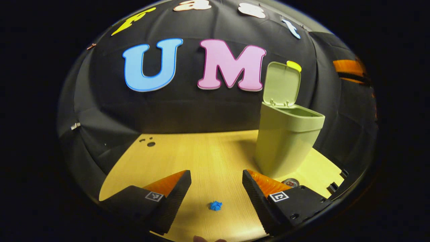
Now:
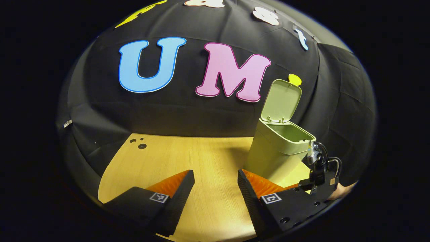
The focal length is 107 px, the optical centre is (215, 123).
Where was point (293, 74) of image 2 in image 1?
[291, 61]
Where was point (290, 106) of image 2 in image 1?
[292, 89]
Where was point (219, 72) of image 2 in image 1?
[217, 65]
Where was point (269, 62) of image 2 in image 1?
[264, 52]
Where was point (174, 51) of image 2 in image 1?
[173, 50]
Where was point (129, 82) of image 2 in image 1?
[135, 82]
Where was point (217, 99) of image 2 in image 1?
[220, 91]
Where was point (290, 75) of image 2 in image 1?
[288, 62]
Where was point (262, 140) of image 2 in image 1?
[268, 123]
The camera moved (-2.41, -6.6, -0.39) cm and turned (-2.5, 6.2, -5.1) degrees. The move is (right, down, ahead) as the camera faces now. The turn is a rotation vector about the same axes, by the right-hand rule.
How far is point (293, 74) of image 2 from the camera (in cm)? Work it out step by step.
Match in image 1: (291, 61)
Lens distortion: too large to triangulate
Depth by eye ~ 46.4 cm
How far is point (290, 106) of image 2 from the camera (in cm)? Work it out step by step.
Match in image 1: (292, 89)
Lens distortion: too large to triangulate
Depth by eye ~ 37.6 cm
